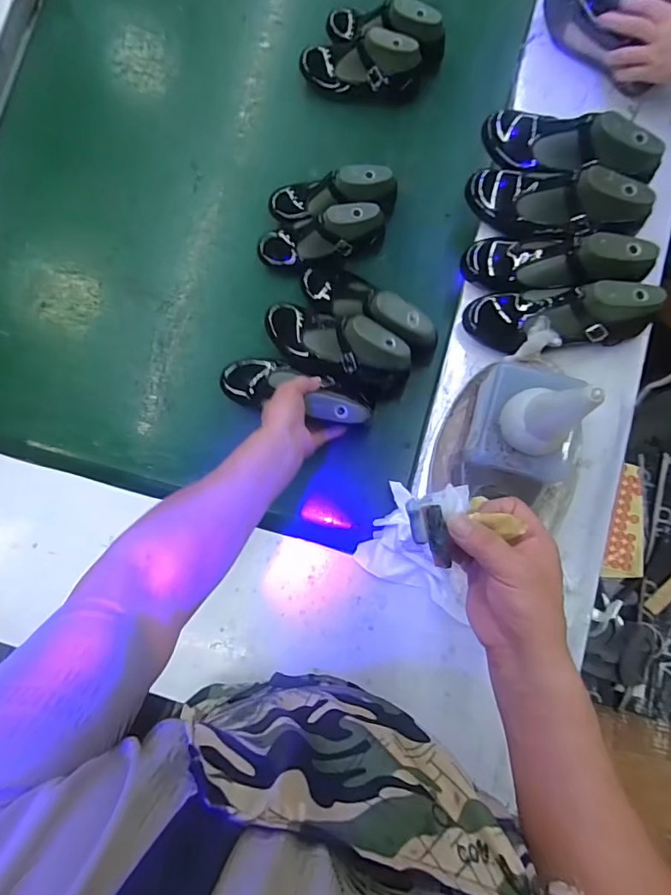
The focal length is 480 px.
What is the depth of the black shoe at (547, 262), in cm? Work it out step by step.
Edge pixels: (460, 266), (658, 256)
Real span across the view ~ 25.0 cm
Span in the image = sqrt((658 - 460)**2 + (266 - 256)**2) = 198 px
Depth = focal length * real span / span in the image = 480 * 25.0 / 198 = 60.6 cm
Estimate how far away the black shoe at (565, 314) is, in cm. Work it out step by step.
Edge pixels: (461, 322), (664, 304)
Real span across the view ~ 25.8 cm
Span in the image = sqrt((664 - 461)**2 + (322 - 304)**2) = 204 px
Depth = focal length * real span / span in the image = 480 * 25.8 / 204 = 60.7 cm
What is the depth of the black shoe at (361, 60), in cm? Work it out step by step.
Edge pixels: (299, 61), (423, 67)
Real span across the view ~ 19.3 cm
Span in the image = sqrt((423 - 299)**2 + (67 - 61)**2) = 124 px
Depth = focal length * real span / span in the image = 480 * 19.3 / 124 = 74.7 cm
